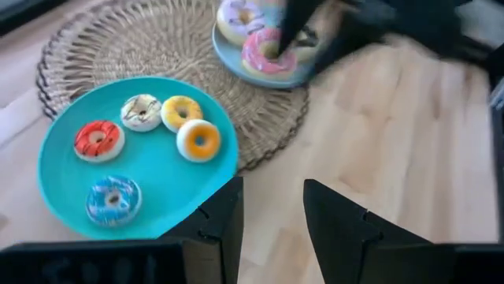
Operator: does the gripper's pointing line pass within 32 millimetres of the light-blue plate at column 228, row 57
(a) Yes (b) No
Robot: b
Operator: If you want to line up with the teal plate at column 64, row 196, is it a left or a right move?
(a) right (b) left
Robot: b
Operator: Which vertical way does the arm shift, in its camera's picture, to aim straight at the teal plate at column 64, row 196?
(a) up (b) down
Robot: b
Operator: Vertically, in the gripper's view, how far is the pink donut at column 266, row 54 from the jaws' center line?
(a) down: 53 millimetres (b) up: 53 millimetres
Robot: b
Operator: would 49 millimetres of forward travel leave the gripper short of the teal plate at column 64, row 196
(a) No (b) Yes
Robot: b
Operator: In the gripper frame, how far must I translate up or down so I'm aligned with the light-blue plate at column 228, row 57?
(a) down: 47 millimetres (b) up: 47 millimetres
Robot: b
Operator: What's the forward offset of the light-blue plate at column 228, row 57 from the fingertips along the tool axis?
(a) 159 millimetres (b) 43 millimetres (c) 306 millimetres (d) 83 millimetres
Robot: c
